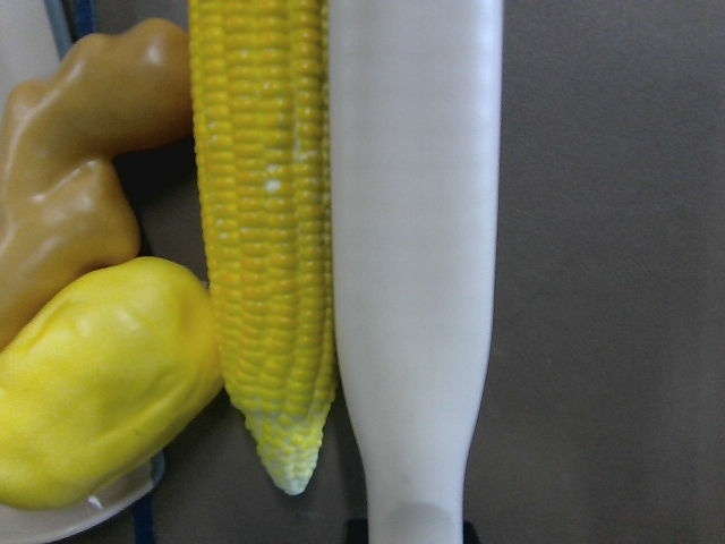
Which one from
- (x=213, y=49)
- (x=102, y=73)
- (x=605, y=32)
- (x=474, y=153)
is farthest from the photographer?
(x=605, y=32)

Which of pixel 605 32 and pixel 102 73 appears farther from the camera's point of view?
pixel 605 32

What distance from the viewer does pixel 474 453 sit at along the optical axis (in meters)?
0.19

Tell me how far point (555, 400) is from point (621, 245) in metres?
0.06

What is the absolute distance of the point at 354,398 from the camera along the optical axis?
11.5 centimetres

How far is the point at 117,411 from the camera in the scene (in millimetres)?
146

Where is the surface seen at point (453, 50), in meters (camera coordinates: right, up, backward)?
(0.016, 0.040, -0.096)

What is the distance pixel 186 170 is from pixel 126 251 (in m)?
0.05

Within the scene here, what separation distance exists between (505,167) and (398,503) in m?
0.12

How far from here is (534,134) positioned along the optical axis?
0.18m

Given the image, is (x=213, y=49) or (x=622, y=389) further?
(x=622, y=389)

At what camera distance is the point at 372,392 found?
0.11 meters

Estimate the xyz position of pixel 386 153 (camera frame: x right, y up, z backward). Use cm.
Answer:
(0.4, 2.2, -10.0)

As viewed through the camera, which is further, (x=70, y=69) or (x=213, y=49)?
(x=70, y=69)

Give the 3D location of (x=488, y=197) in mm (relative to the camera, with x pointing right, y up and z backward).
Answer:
(25, 15, -105)

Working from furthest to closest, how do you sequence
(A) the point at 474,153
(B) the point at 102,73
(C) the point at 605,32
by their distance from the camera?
1. (C) the point at 605,32
2. (B) the point at 102,73
3. (A) the point at 474,153

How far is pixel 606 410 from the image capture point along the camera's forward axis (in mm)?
183

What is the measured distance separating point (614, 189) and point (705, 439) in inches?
3.57

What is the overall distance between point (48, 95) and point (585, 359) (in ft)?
0.62

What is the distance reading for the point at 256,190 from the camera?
132 mm

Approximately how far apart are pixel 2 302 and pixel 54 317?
0.066ft

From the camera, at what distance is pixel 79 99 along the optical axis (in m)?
0.15

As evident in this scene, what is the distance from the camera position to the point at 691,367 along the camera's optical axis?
176mm
